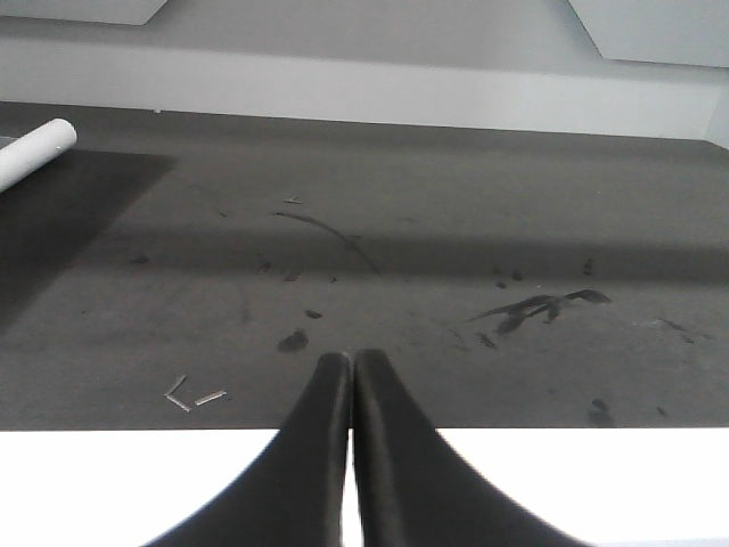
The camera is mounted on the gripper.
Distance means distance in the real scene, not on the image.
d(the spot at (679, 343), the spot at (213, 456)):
349 mm
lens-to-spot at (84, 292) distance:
426 mm
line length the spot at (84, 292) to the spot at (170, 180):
251 mm
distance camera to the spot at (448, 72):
949 mm
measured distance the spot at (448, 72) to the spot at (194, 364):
773 mm
